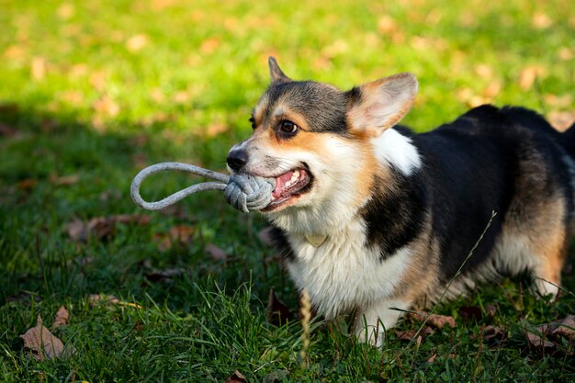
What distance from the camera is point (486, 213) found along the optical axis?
3.46 m

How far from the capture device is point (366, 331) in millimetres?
2840

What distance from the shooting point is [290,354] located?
9.03 feet

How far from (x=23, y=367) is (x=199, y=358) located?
0.71m

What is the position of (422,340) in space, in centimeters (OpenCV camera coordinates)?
(62, 68, 302)

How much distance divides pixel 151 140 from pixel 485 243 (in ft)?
12.5

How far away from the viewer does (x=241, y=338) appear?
2768 millimetres

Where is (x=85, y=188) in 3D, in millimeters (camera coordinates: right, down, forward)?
(-1603, -22, 5250)

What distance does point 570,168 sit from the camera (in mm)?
3799

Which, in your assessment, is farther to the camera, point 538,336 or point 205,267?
point 205,267

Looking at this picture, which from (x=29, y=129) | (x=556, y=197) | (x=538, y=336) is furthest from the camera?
(x=29, y=129)

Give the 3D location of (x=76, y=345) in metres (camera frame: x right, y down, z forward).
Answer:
(-0.90, 0.66, 2.83)

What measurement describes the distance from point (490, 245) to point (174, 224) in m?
2.17

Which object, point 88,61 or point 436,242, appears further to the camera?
point 88,61

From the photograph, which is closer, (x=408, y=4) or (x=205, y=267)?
(x=205, y=267)

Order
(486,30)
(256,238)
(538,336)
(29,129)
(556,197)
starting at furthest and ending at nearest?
(486,30) → (29,129) → (256,238) → (556,197) → (538,336)

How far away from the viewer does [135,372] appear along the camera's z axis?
264 centimetres

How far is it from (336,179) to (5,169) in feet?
12.3

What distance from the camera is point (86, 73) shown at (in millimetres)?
8453

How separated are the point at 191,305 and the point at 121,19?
873 cm

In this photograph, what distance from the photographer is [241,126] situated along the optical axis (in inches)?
251

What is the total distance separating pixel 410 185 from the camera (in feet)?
10.1

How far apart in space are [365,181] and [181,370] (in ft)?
3.69
